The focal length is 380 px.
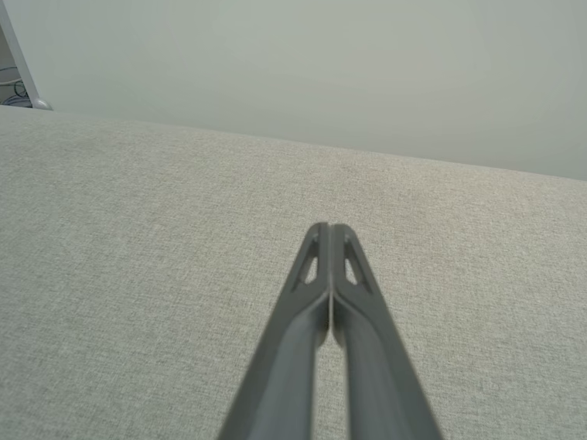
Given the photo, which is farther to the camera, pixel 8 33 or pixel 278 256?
pixel 8 33

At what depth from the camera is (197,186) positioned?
14.20 inches

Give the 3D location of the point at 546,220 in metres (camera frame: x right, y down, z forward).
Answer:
(0.243, 0.000, 0.348)

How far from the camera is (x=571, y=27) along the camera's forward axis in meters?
0.47

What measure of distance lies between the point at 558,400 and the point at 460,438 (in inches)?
2.76

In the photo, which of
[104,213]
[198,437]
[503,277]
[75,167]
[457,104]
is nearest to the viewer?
[198,437]

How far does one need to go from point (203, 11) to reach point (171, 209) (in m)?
0.41

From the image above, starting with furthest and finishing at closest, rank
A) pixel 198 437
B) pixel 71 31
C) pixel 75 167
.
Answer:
pixel 71 31 > pixel 75 167 > pixel 198 437

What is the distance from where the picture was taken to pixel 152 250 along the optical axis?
0.30 meters

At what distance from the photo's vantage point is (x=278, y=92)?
644mm

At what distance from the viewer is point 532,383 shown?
0.23m

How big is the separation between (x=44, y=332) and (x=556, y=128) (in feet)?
2.26

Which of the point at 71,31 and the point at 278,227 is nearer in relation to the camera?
the point at 278,227

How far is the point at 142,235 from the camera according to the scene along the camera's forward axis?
0.31 metres

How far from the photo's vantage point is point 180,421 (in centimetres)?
20.9

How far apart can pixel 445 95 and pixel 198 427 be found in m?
0.56

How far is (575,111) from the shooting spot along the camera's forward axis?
541 millimetres

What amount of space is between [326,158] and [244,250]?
176mm

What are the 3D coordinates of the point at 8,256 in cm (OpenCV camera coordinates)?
(-21.0, 2.7, 29.0)

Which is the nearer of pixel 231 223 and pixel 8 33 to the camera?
pixel 231 223

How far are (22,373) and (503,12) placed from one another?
0.63m

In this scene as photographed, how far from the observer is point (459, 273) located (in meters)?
0.29

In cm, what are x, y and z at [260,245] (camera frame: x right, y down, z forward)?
(-2.6, 2.0, 30.3)
